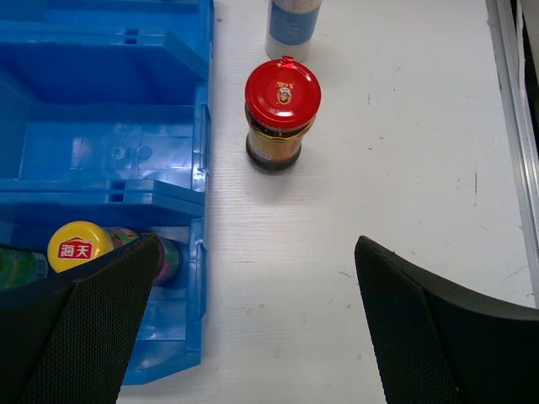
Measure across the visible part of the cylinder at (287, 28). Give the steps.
True size ~ 5.4 cm
Edges: (268, 27), (313, 31)
Apparent size = sqrt((313 - 268)**2 + (31 - 27)**2) = 45 px
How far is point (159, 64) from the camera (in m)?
0.33
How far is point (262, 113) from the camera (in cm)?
27.6
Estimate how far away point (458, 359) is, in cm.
7.0
